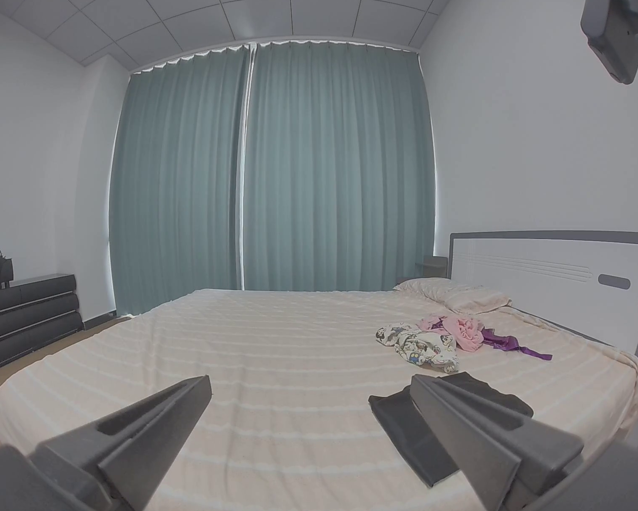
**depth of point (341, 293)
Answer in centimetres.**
151.9 cm, roughly.

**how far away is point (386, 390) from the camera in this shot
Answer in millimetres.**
The depth is 467 mm.

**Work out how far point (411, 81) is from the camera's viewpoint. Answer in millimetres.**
Estimated at 1830 mm.

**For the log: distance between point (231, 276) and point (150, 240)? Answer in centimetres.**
About 92.5 cm, straight-line.

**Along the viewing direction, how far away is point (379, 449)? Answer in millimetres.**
That's 293 mm.

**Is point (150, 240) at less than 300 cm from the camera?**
Yes

